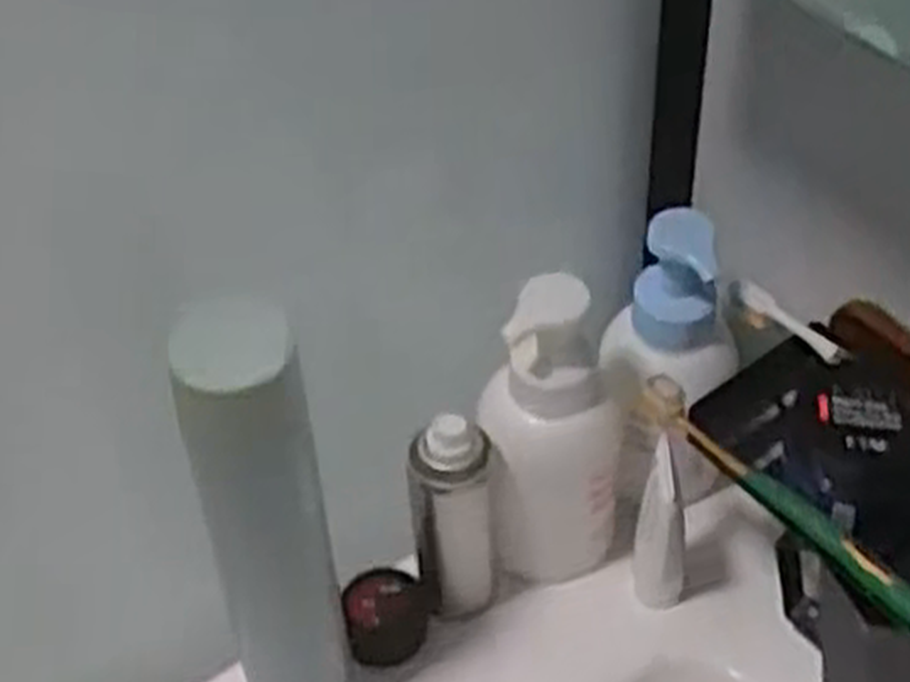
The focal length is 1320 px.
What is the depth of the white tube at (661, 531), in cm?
71.4
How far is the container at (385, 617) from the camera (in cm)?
71.2
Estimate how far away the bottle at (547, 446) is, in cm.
71.1
